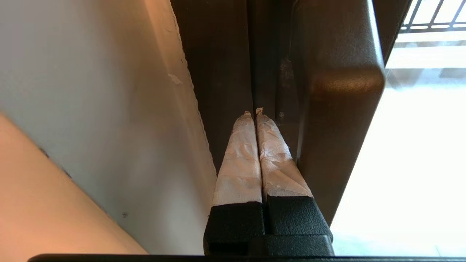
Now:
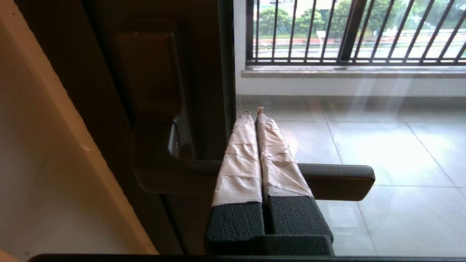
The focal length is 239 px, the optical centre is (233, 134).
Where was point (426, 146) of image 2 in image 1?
out of view
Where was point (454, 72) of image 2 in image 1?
out of view
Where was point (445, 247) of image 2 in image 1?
out of view
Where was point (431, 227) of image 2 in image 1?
out of view
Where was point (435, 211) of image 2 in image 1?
out of view
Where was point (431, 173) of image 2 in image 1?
out of view
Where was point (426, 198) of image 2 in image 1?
out of view
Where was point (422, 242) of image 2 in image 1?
out of view
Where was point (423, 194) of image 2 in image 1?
out of view
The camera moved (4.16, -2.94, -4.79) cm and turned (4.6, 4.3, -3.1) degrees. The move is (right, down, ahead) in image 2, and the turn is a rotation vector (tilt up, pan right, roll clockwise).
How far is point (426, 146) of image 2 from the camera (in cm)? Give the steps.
Match in image 1: out of view, so can't triangulate
Depth: about 150.4 cm
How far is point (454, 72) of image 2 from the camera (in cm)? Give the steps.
Match in image 1: out of view, so can't triangulate
Depth: about 174.5 cm
